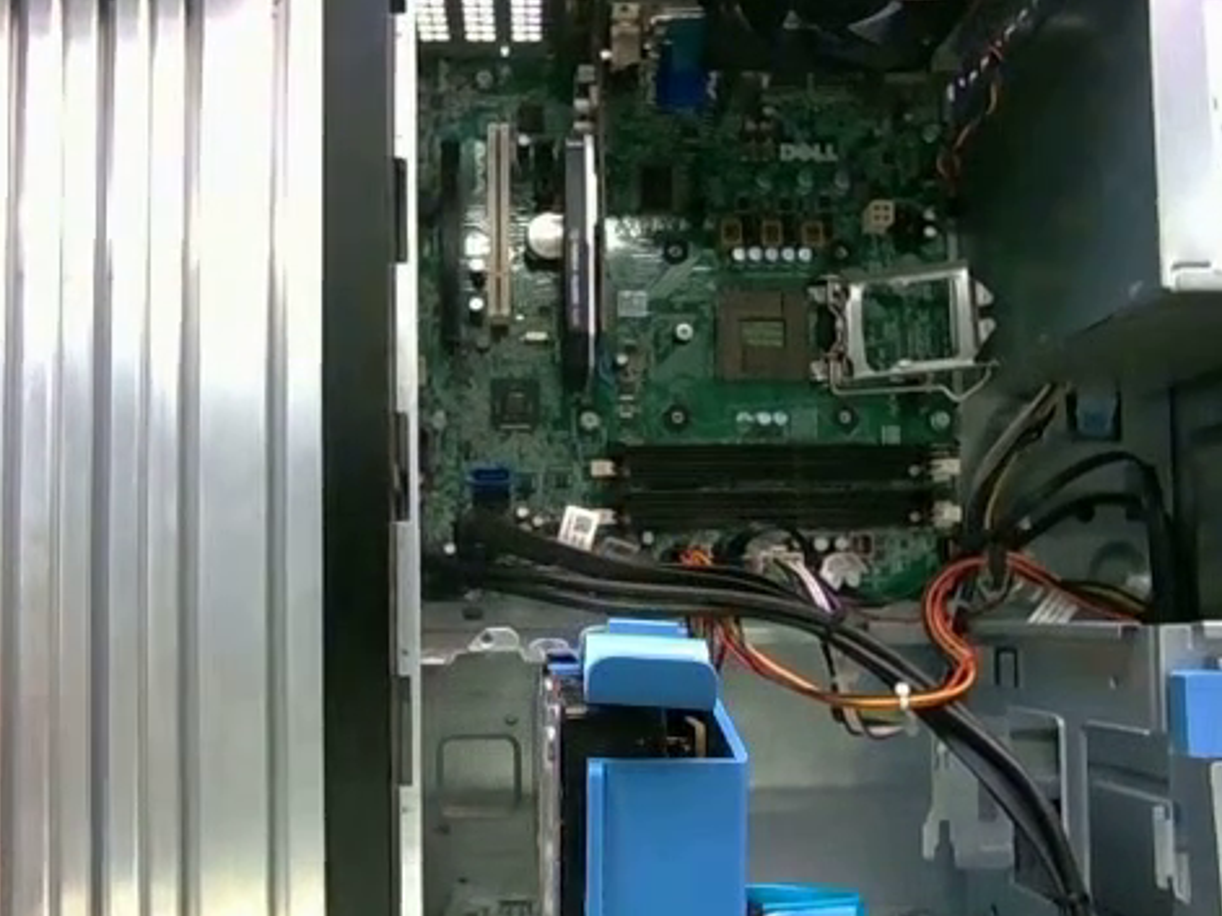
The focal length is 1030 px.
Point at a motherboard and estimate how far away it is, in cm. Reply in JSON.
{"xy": [756, 201], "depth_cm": 45.8}
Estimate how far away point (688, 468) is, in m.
0.447
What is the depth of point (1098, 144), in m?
0.352
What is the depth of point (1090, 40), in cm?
35.4
